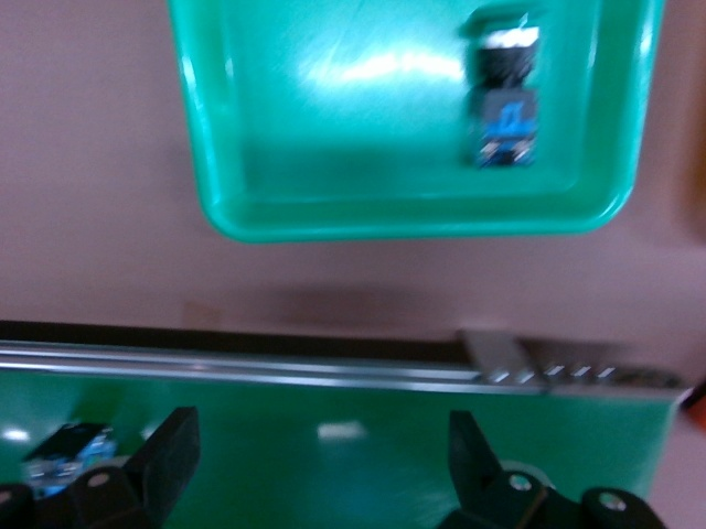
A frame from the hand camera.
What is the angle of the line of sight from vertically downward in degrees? 19°
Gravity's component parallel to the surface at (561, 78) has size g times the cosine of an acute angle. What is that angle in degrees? 89°
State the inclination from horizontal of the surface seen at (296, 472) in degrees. 1°
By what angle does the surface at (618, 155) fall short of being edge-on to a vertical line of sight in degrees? 41°
